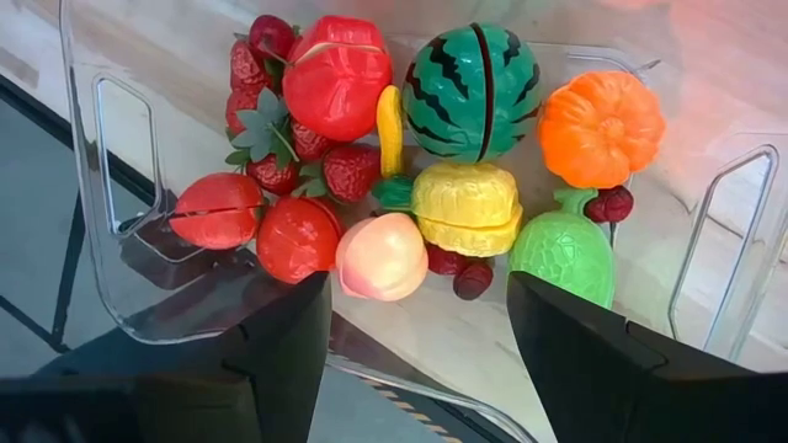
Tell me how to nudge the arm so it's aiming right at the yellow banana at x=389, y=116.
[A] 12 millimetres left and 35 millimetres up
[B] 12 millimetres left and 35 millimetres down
A
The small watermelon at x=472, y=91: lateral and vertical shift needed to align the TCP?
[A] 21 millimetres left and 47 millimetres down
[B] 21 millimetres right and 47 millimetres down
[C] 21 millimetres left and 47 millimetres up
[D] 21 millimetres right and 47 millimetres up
D
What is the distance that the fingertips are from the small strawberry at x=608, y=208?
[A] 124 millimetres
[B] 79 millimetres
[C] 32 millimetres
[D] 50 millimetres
A
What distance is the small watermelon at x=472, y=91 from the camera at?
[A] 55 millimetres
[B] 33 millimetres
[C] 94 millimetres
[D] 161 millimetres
D
